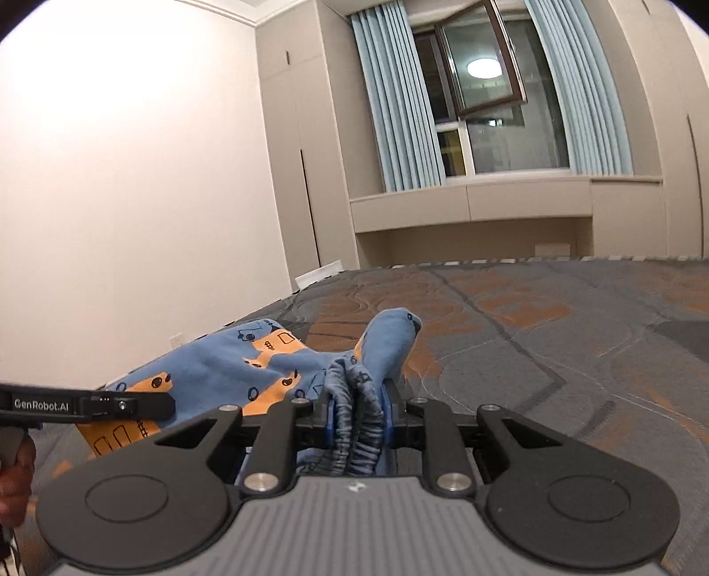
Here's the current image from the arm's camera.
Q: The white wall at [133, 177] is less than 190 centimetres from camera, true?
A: yes
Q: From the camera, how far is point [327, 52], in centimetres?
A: roughly 167.3 centimetres
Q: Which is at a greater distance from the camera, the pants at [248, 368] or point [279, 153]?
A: point [279, 153]
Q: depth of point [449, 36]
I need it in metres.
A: roughly 1.863 metres
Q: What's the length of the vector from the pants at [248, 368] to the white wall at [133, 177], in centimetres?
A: roughly 161.2 centimetres
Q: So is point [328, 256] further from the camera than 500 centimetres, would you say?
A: no
